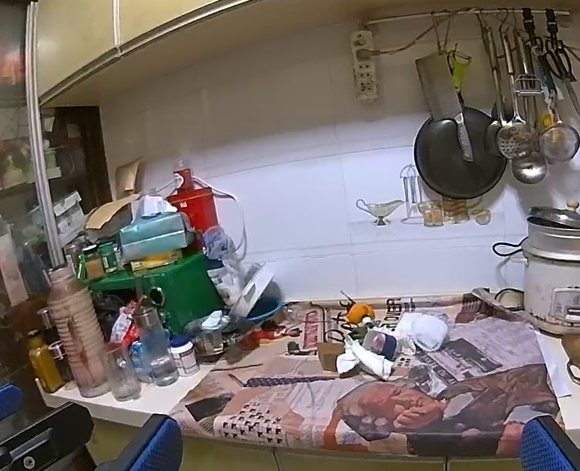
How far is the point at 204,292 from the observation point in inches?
44.58

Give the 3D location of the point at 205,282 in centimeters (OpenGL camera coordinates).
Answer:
(-24.5, -13.0, -113.7)

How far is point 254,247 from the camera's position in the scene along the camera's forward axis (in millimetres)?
1267

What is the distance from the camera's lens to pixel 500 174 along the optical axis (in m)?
0.936

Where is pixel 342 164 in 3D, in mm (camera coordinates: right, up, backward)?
(141, 201, -1113)

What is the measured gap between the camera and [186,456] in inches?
31.92

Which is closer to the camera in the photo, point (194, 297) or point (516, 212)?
point (516, 212)

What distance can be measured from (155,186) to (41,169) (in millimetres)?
420

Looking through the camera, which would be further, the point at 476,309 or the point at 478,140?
the point at 476,309

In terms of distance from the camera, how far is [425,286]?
1.095 meters

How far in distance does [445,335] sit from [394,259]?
12.74 inches

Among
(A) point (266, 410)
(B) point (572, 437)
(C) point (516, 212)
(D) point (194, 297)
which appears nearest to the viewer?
(B) point (572, 437)

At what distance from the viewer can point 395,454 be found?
1.928 ft

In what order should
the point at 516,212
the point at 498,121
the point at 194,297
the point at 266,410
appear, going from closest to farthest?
1. the point at 266,410
2. the point at 498,121
3. the point at 516,212
4. the point at 194,297

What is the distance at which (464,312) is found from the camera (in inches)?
39.92

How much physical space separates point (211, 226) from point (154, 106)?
478 mm

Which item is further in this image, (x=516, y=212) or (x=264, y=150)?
(x=264, y=150)

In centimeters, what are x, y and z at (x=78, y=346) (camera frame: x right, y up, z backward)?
(-53.8, -24.9, -88.5)

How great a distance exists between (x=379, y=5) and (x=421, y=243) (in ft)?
2.167

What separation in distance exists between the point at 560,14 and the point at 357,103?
2.019 ft

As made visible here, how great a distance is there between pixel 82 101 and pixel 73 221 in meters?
0.432

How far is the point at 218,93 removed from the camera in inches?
47.09

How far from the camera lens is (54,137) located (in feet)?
4.120
